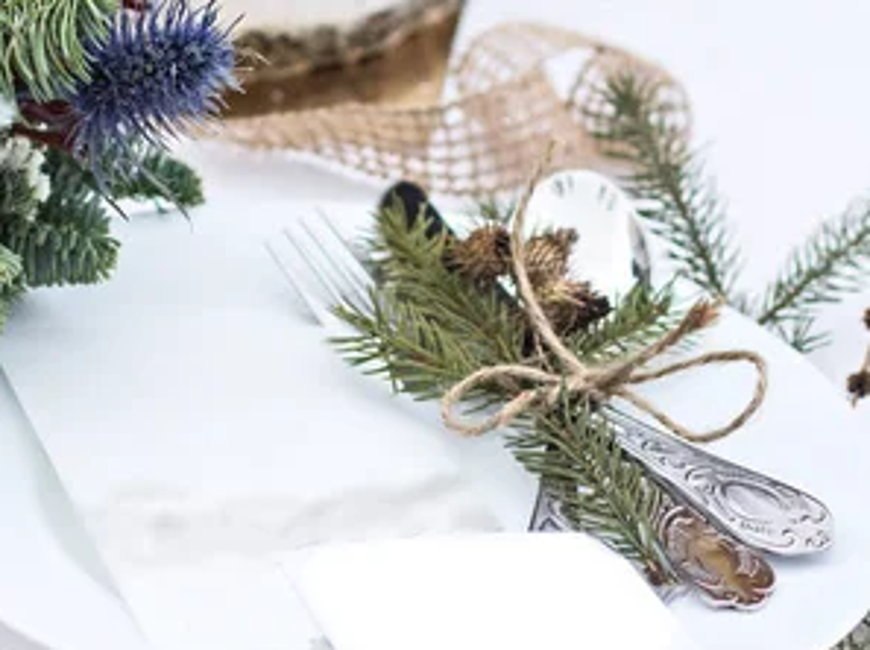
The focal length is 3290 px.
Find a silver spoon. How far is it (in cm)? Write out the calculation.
Position in the image: (645, 443)
Edge pixels: (555, 177), (774, 554)
Apparent span = √((774 − 555)² + (554 − 177)²) = 436 px
Physical span ≈ 11.1 cm
Distance from the camera = focal length × physical span / apparent span = 3290 × 11.1 / 436 = 83.8 cm
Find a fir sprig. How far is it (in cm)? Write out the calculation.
Position in the image: (484, 335)
Edge pixels: (367, 253), (672, 566)
Apparent span = √((672 − 367)² + (566 − 253)²) = 437 px
Physical span ≈ 11.7 cm
Distance from the camera = focal length × physical span / apparent span = 3290 × 11.7 / 437 = 88.1 cm
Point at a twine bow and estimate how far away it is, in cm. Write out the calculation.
Position in the image: (593, 376)
Edge pixels: (458, 382), (766, 382)
Apparent span = 766 − 458 = 308 px
Physical span ≈ 8.0 cm
Distance from the camera = focal length × physical span / apparent span = 3290 × 8.0 / 308 = 85.5 cm
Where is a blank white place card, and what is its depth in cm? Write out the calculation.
Position in the image: (481, 604)
Edge pixels: (303, 598), (678, 622)
Apparent span = √((678 − 303)² + (622 − 598)²) = 376 px
Physical span ≈ 8.9 cm
Distance from the camera = focal length × physical span / apparent span = 3290 × 8.9 / 376 = 77.9 cm
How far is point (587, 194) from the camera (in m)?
0.96
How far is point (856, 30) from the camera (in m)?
1.22
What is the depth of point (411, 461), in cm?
85.0
